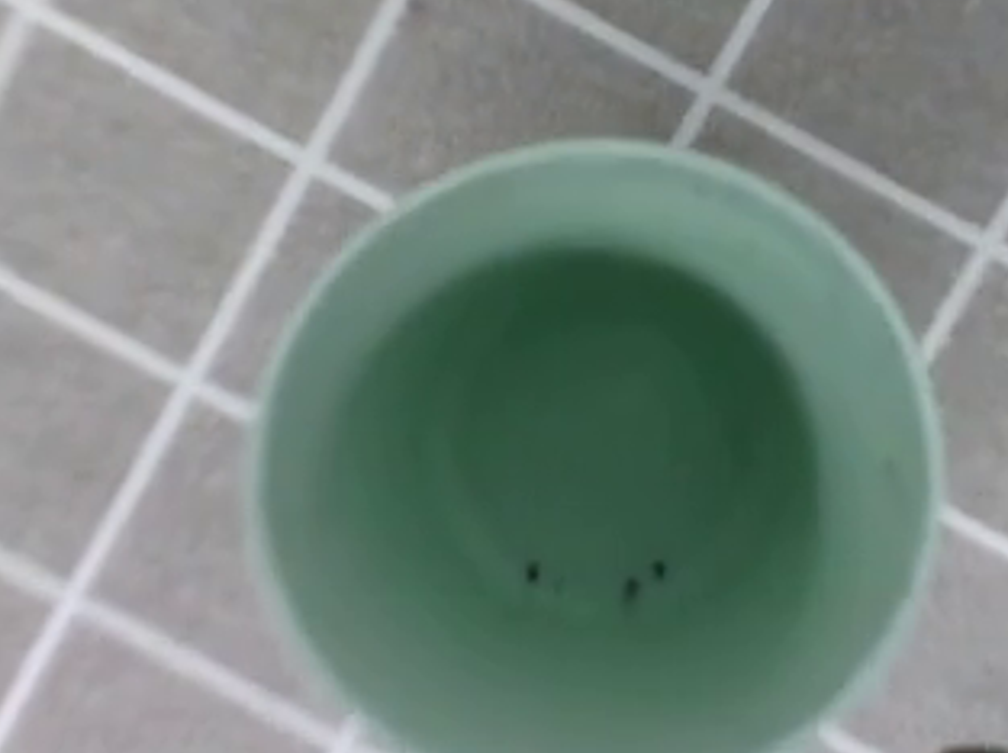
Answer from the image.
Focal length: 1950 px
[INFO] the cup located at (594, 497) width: 8.5 cm
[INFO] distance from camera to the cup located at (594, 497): 33.4 cm
